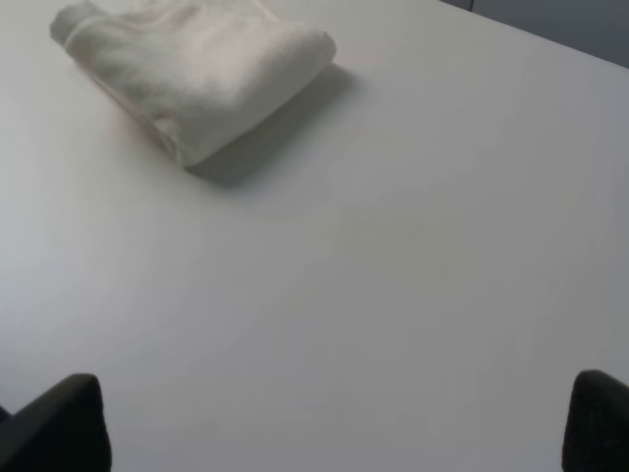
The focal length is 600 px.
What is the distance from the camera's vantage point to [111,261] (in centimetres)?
42.8

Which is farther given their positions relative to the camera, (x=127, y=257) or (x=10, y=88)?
(x=10, y=88)

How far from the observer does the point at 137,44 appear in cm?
48.5

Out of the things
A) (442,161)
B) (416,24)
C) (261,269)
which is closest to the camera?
(261,269)

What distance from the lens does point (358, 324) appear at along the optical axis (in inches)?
15.90

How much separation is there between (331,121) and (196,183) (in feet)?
0.43

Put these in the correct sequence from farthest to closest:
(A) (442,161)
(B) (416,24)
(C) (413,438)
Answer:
(B) (416,24) → (A) (442,161) → (C) (413,438)

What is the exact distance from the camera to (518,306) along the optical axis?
419 mm

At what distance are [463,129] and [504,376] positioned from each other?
221 millimetres

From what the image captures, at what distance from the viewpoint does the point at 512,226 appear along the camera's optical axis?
0.46 m

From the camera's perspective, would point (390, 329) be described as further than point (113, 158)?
No

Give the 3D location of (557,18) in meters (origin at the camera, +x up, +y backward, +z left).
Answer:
(0.258, -0.709, -0.283)

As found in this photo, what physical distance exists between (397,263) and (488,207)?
92mm

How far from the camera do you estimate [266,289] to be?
1.372 feet

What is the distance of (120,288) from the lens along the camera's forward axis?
0.42 metres

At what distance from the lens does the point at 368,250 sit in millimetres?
439

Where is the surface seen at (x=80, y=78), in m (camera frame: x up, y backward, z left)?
(0.141, -0.534, 0.209)

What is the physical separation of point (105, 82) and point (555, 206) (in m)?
0.36

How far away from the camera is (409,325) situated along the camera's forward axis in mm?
406

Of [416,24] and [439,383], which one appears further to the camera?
[416,24]

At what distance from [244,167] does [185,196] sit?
0.174 feet

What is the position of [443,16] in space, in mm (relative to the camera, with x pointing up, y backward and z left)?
(222, -604, -127)

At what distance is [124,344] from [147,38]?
0.27 m
